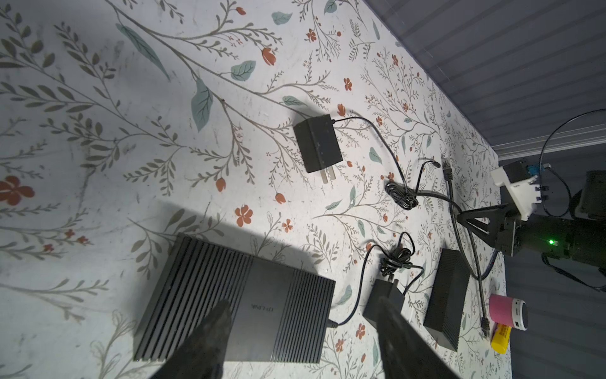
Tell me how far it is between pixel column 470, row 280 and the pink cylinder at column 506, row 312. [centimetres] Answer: I get 13.4 cm.
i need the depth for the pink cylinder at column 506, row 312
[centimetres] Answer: Its depth is about 49.8 cm.
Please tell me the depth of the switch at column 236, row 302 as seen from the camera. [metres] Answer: Close to 0.152 m.
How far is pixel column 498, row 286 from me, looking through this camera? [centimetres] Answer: Looks like 58.4 cm.
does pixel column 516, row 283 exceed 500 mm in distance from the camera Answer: Yep.
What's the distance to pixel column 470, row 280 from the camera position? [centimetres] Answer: 47.3 cm, roughly.
